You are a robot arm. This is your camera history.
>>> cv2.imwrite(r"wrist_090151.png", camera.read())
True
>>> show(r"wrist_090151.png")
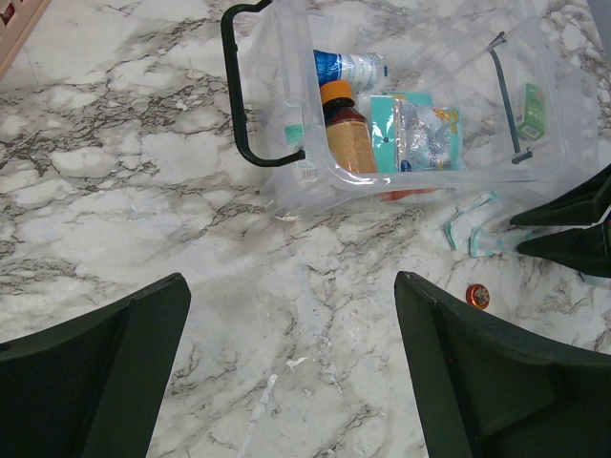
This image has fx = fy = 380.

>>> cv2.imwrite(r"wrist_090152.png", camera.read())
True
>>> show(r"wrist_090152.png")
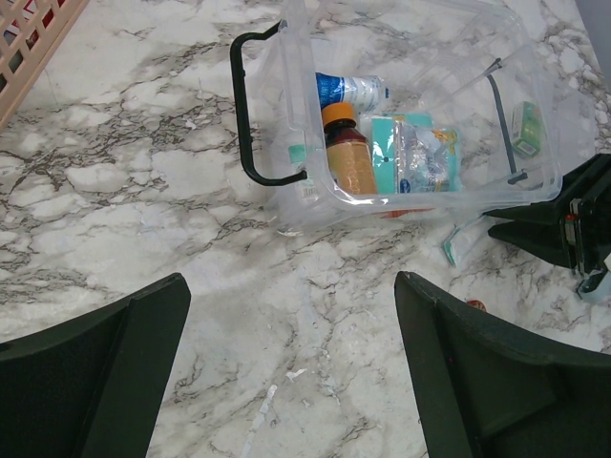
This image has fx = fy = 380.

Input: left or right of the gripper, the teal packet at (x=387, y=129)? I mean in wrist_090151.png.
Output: Right.
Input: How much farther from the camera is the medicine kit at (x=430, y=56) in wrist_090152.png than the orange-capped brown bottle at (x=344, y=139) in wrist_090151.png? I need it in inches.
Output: 5.5 inches.
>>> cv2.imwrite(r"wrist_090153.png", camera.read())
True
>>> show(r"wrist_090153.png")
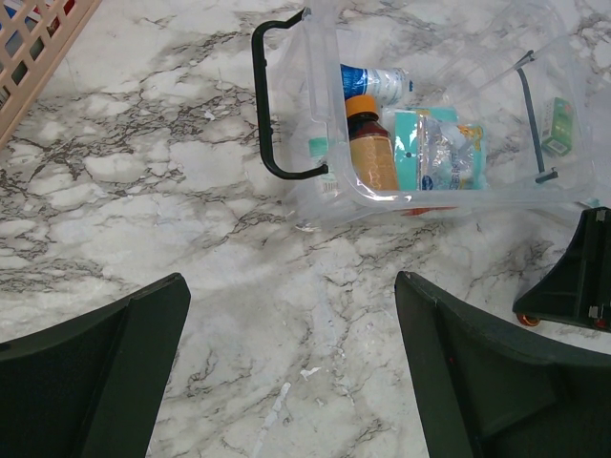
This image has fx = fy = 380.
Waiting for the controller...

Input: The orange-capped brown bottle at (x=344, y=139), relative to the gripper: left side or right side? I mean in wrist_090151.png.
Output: Right.
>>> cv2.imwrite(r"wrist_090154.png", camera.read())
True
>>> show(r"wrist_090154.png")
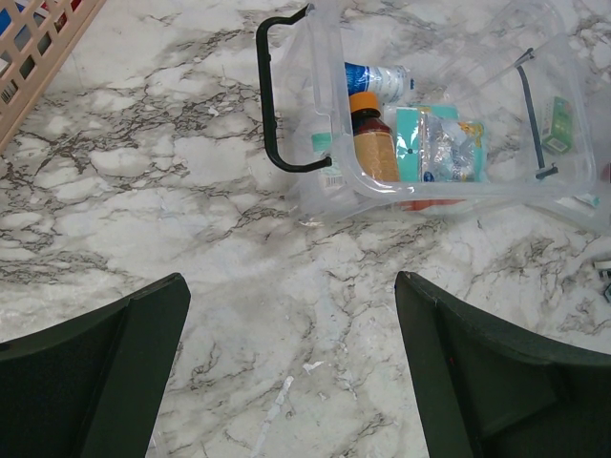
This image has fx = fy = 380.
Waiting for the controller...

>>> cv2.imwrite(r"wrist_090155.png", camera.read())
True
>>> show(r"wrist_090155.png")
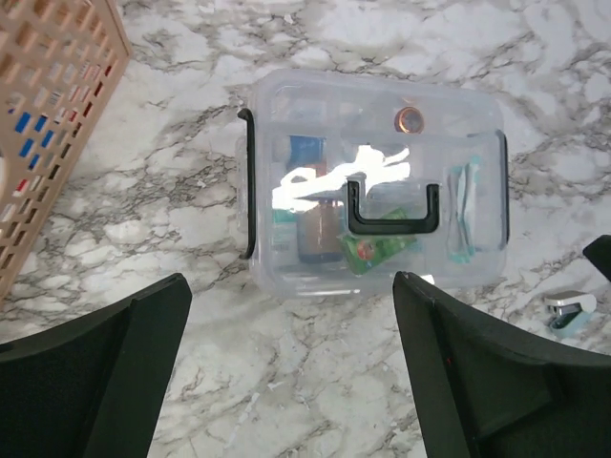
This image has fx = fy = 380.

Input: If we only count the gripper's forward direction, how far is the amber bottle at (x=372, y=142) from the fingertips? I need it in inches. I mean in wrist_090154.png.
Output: 6.7 inches.
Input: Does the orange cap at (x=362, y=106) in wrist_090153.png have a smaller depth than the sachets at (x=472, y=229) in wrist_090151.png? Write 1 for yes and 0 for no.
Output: 1
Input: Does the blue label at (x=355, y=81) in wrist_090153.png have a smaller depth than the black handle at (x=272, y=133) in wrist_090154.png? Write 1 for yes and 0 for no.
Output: 0
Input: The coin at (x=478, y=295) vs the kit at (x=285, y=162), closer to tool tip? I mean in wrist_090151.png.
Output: The kit.
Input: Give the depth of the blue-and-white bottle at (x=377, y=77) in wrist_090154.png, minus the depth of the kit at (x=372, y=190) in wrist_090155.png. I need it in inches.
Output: 1.8 inches.
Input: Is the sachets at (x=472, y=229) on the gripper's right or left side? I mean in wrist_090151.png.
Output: Right.
